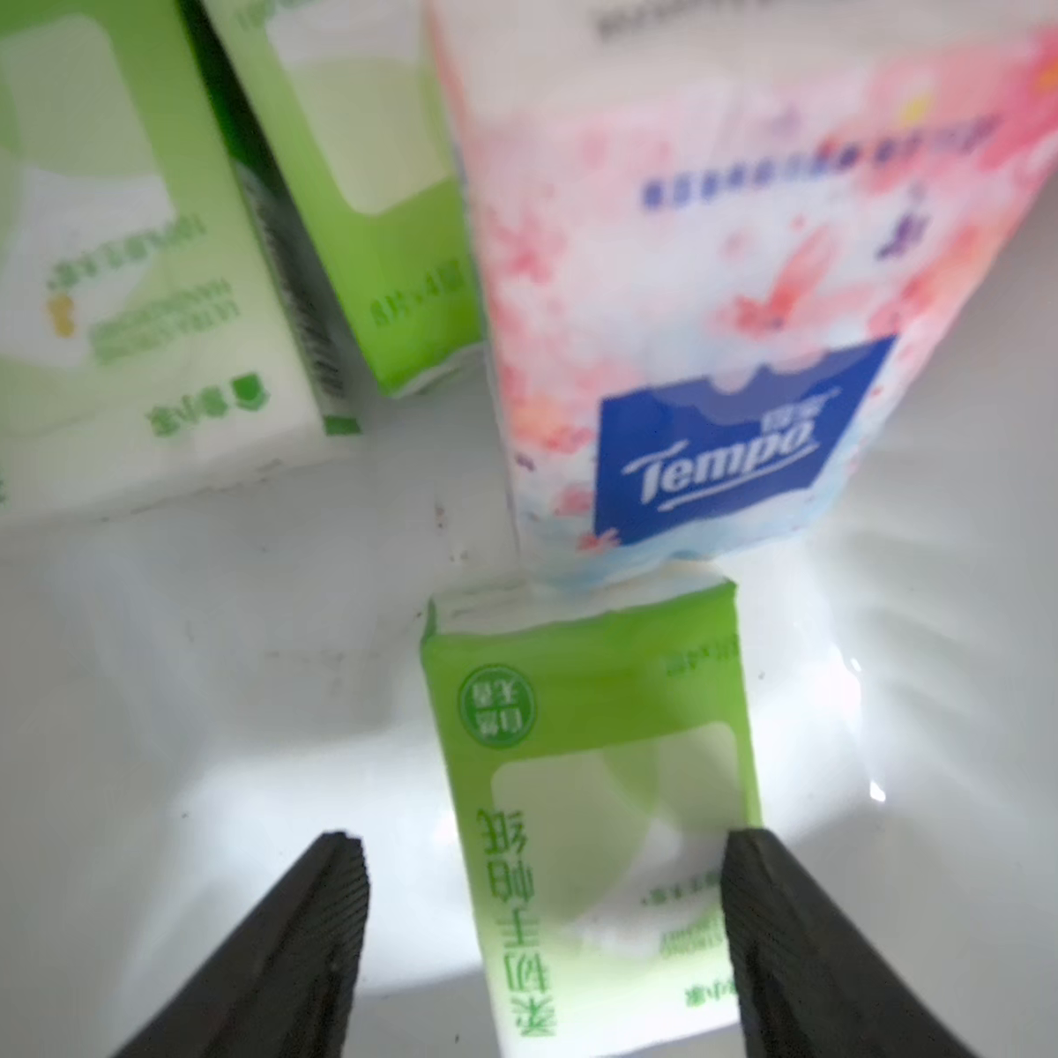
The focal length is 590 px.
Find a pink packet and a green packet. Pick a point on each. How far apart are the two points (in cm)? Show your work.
Pink packet: at (755, 182), depth ≈ 4.6 cm
Green packet: at (584, 696), depth ≈ 9.1 cm
Offset in the image plane ≈ 5.0 cm
Depth offset = 9.1 - 4.6 = 4.5 cm
Distance = √(offset in the image plane² + depth offset²) = √(5.0² + 4.5²) = 6.7 cm
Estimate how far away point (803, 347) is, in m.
0.060
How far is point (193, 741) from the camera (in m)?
0.118
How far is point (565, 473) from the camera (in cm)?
6.8
